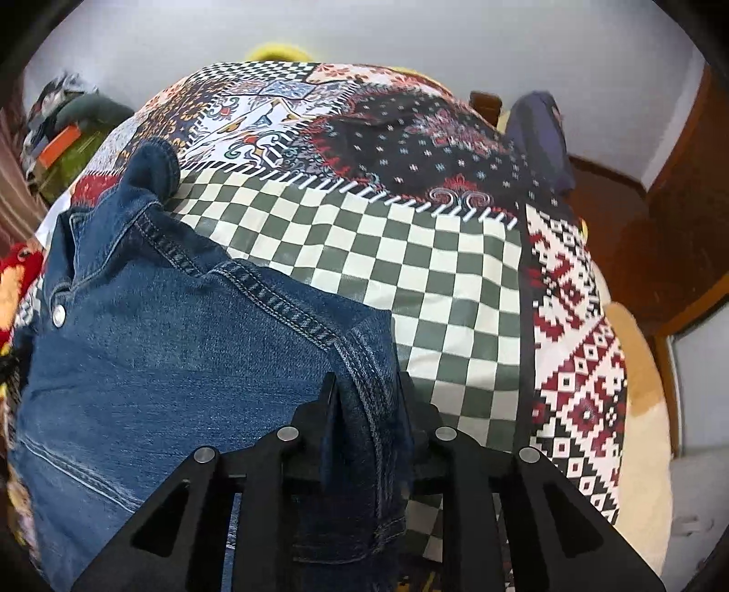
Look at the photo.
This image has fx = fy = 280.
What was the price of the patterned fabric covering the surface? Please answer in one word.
Unknown
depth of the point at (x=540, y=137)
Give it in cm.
80.9 cm
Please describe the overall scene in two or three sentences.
A blue denim garment lies over a surface covered with a boldly patterned fabric that includes checks, paisley-like motifs and zigzag shapes. Two black gripper fingers extend into view from the bottom, close to the garment. A pale wall stands behind, with a brown floor visible to the right and assorted colorful items to the left.
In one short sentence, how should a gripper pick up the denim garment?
It should pinch a thick fold or seam firmly and lift the garment slowly.
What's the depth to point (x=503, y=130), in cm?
91.4 cm
